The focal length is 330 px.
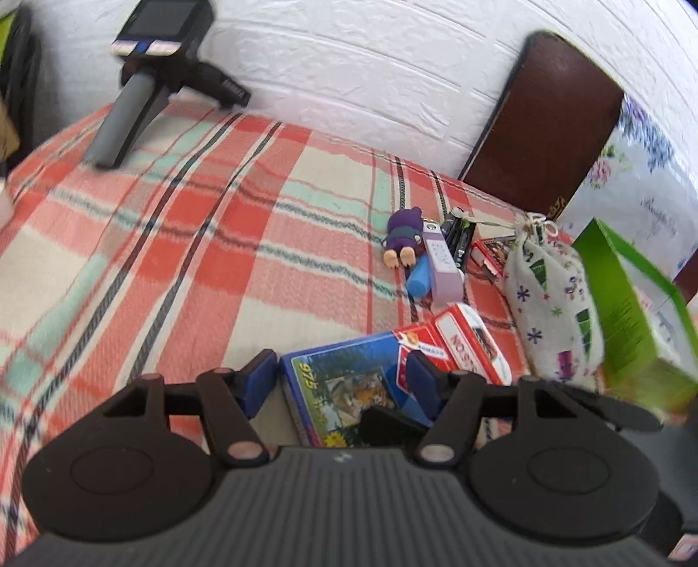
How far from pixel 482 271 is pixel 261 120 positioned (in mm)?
292

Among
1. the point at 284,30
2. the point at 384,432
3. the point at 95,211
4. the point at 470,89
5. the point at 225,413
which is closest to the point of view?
the point at 225,413

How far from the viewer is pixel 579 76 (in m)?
0.26

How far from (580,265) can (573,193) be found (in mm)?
259

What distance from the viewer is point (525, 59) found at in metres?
0.27

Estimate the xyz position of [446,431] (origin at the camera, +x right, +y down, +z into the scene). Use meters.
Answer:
(0.024, 0.034, 0.066)

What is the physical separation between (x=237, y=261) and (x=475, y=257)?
7.94 inches

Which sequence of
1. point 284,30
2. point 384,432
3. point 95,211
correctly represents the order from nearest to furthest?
point 384,432, point 95,211, point 284,30

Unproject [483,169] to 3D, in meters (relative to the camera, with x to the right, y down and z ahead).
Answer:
(0.192, -0.150, 0.389)

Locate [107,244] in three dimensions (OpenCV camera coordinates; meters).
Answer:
(-0.154, -0.025, 0.176)

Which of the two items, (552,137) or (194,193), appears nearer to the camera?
(194,193)

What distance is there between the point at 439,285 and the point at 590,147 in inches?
14.19

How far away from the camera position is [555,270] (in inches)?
7.96

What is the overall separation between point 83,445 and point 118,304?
12.9cm

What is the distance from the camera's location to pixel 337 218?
252 millimetres

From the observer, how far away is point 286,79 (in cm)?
33.7

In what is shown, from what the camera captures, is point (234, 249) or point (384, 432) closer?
point (384, 432)

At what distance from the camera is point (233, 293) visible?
180 mm

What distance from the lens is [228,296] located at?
17.8 cm

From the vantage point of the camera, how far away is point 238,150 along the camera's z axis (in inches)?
10.95

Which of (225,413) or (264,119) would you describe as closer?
(225,413)

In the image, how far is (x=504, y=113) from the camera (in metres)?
0.33

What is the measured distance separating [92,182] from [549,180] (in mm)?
530
